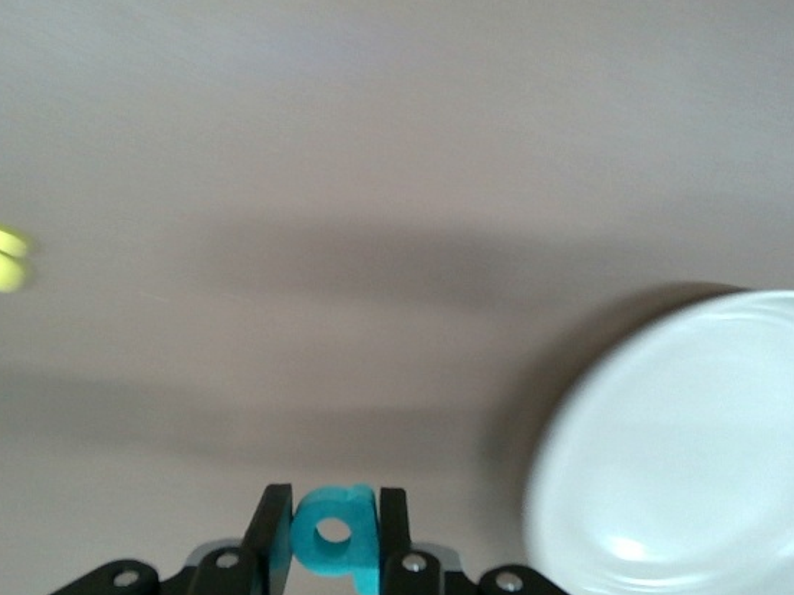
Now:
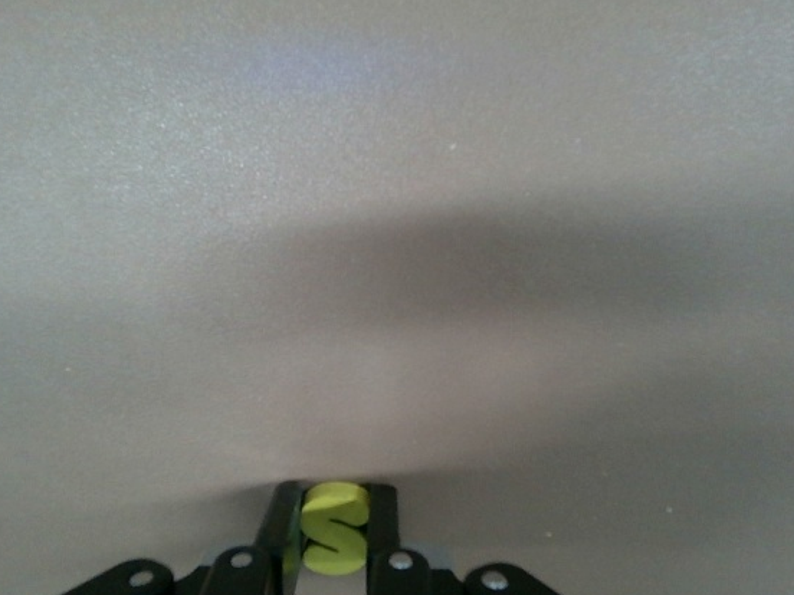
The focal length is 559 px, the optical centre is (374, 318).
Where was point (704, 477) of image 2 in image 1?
[267, 283]
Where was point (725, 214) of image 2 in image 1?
[305, 106]
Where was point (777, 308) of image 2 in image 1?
[329, 179]
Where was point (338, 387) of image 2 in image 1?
[15, 151]
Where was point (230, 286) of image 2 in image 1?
out of view
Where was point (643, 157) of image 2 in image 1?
[258, 50]
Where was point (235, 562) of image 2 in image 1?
on the gripper
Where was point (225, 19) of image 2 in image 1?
out of view
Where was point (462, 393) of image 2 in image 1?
[109, 180]
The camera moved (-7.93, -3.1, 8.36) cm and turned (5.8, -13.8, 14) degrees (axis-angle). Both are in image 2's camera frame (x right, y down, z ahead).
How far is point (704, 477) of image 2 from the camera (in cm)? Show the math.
In image 1: (267, 283)
Lens distortion: small
With the camera's turn undone = (267, 283) rotated by (-5.8, 13.8, -14) degrees = (403, 350)
Shift in x = 403 - 704 = -301 px
Pixels from centre = 403 - 374 = 29 px
Depth = (focal length * move right - pixels from centre * move ahead) / shift = (559 * (-7.93) - 29 * 8.36) / (-301) = (-4432.87 - 242.44) / (-301) = -4675.31 / (-301) = 15.5 cm
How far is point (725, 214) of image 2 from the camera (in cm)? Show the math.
In image 1: (305, 106)
Lens distortion: small
With the camera's turn undone = (305, 106) rotated by (-5.8, 13.8, -14) degrees = (398, 176)
Shift in x = 398 - 725 = -327 px
Pixels from centre = 398 - 374 = 24 px
Depth = (focal length * move right - pixels from centre * move ahead) / shift = (559 * (-7.93) - 24 * 8.36) / (-327) = (-4432.87 - 200.64) / (-327) = -4633.51 / (-327) = 14.2 cm
